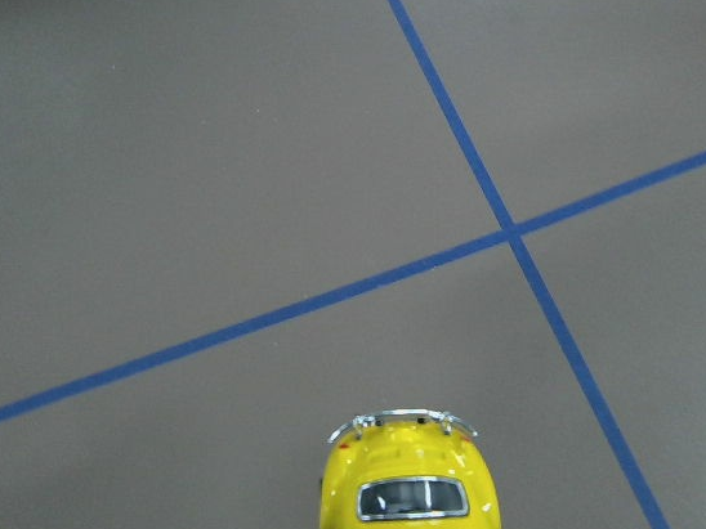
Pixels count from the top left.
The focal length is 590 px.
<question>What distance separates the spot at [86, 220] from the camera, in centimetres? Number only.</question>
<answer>45.9</answer>
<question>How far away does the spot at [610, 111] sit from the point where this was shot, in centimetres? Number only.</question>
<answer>46.6</answer>
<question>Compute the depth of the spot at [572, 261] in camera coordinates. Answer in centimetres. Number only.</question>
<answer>42.6</answer>
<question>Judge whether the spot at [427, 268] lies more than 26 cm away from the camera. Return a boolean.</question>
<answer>True</answer>
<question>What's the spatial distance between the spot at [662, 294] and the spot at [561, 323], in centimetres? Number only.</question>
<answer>7.6</answer>
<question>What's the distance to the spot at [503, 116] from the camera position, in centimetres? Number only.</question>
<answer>47.0</answer>
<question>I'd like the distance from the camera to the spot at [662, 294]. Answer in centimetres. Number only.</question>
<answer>41.4</answer>
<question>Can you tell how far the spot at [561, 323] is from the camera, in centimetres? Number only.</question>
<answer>41.1</answer>
